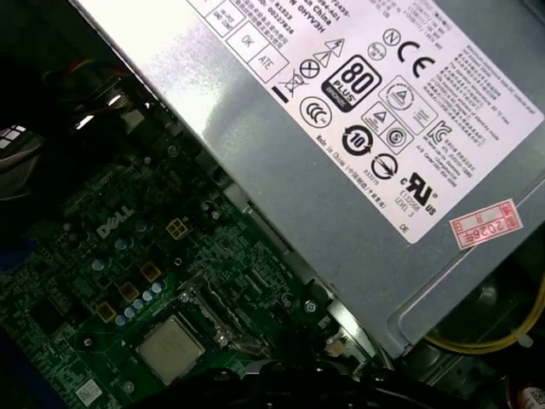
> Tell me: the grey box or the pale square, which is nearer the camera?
the grey box
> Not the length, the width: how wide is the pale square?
3.1cm
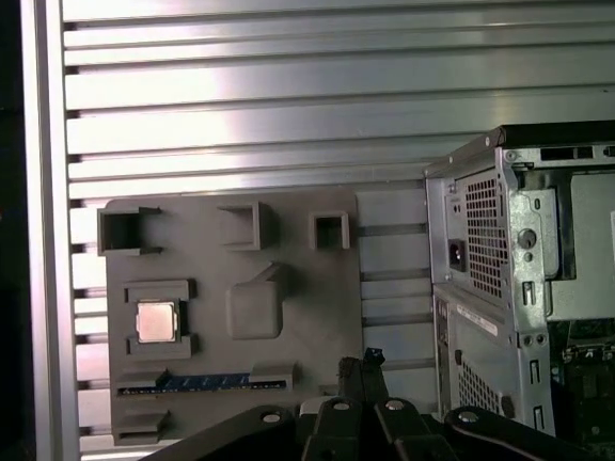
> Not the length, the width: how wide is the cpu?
3.5cm
